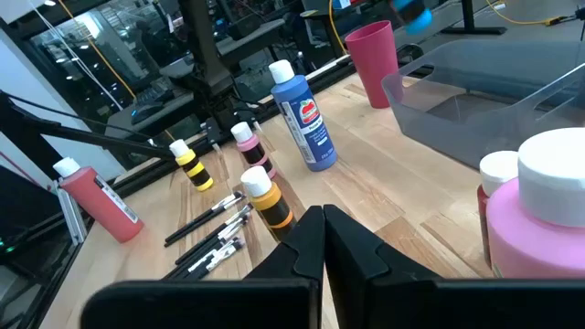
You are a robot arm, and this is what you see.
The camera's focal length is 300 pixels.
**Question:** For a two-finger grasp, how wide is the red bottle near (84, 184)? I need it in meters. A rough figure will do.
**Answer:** 0.05

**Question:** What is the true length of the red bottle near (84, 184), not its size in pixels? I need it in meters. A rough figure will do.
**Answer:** 0.16

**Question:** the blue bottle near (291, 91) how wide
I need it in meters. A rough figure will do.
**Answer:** 0.05

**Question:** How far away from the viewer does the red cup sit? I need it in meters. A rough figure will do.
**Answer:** 0.46

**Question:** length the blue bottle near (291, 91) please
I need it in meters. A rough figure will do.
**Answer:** 0.16

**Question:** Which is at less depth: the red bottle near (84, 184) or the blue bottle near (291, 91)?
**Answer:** blue bottle

